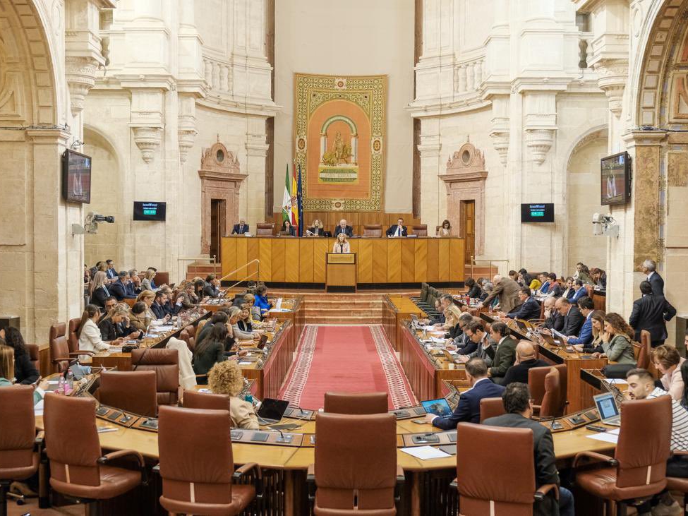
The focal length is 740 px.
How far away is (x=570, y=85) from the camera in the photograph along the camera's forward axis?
57.6ft

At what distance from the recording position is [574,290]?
43.6 feet

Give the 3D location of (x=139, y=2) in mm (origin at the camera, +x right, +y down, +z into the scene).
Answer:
(-4885, -6098, 17635)

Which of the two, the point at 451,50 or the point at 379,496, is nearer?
the point at 379,496

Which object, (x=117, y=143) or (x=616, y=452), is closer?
(x=616, y=452)

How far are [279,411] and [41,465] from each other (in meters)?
1.65

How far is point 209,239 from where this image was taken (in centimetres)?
2052

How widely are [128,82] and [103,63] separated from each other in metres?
6.49

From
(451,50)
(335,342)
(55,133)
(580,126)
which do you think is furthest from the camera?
(451,50)

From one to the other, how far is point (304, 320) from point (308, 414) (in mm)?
10943

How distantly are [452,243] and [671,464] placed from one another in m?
13.9

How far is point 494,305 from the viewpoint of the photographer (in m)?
13.6

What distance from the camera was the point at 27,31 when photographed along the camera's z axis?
9.41 meters

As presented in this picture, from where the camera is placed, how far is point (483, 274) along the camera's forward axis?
63.4ft

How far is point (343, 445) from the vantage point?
398cm

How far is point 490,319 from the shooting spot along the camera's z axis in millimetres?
11353

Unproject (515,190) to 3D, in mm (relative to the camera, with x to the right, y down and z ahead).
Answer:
(4191, -1656, 18096)

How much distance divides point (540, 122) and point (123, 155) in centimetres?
1004

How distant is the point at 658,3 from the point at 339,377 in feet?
21.2

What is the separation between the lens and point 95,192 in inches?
721

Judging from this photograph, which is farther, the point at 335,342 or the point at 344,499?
the point at 335,342

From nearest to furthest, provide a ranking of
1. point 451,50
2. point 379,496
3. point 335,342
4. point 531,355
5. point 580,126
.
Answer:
point 379,496 < point 531,355 < point 335,342 < point 580,126 < point 451,50

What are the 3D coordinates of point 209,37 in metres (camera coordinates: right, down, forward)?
(-3.75, -6.18, 20.69)
